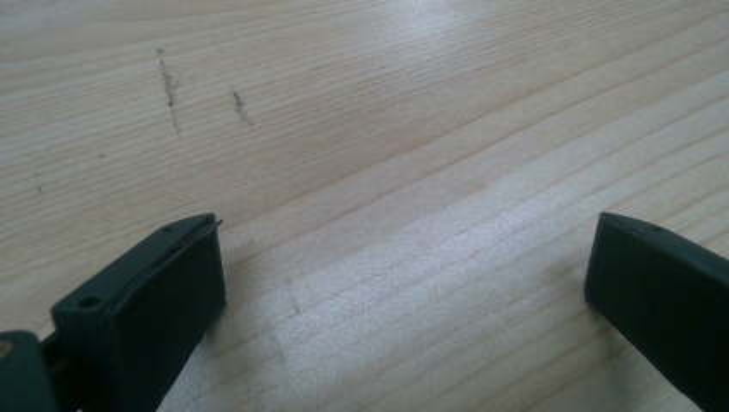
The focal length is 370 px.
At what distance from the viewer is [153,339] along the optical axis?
0.198 feet

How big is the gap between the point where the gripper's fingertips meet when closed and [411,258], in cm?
1.5

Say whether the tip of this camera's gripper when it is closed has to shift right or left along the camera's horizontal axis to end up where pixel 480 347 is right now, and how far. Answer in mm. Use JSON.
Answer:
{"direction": "right", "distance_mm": 18}

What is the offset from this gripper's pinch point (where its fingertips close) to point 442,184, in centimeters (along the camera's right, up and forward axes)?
(1.3, 1.4, -0.3)

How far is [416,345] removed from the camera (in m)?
0.091

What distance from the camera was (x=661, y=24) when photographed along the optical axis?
0.458 feet

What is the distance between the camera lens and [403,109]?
0.403ft

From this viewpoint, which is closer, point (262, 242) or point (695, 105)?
point (262, 242)

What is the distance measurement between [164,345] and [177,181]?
2.43 inches

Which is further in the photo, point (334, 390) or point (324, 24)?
point (324, 24)

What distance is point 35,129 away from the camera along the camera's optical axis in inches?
4.74

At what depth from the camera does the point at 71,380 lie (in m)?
0.051

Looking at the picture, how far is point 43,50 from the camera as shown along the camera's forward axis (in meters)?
0.136

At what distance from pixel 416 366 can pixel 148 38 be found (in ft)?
0.481

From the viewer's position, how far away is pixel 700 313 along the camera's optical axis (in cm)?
6.1

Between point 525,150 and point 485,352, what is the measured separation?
6.2 centimetres

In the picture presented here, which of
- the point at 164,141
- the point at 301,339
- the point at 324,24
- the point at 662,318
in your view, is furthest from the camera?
the point at 324,24

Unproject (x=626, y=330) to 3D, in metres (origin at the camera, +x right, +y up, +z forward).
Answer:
(0.054, -0.026, 0.076)

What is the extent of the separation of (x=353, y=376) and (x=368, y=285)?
22mm

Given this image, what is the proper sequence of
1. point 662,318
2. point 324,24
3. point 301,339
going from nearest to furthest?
point 662,318 < point 301,339 < point 324,24

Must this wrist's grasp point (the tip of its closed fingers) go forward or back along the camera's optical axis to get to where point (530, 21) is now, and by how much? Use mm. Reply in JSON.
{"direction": "forward", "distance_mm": 28}

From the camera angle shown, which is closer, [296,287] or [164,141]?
[296,287]

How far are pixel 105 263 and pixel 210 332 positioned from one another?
0.036 metres

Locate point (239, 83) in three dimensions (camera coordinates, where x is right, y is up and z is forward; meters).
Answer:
(-0.043, 0.043, 0.129)

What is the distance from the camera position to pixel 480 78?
12.9cm

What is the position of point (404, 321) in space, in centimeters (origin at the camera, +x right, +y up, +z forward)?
(1.0, -2.9, 9.3)

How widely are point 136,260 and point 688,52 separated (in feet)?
0.598
